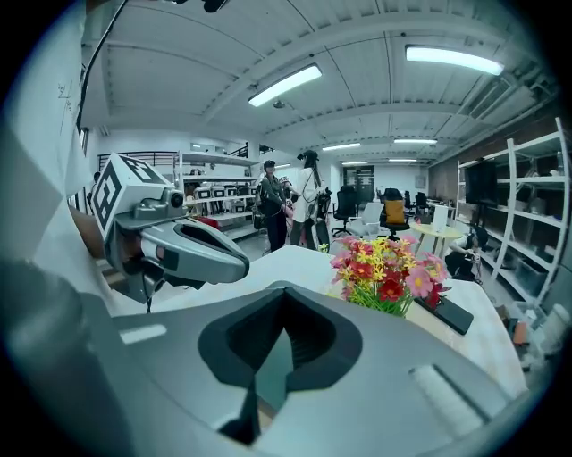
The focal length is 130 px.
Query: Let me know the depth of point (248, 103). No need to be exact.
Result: 2.2 metres.
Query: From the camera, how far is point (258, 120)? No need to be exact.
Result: 2.9 metres.
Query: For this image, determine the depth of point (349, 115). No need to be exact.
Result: 2.3 metres.
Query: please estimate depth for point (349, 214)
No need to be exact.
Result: 3.1 metres.
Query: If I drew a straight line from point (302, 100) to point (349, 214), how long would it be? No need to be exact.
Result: 2.7 metres.
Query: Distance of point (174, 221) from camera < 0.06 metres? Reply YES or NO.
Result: NO.
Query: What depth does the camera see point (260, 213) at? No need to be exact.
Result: 2.2 metres.
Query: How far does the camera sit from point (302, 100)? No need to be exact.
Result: 2.2 metres.
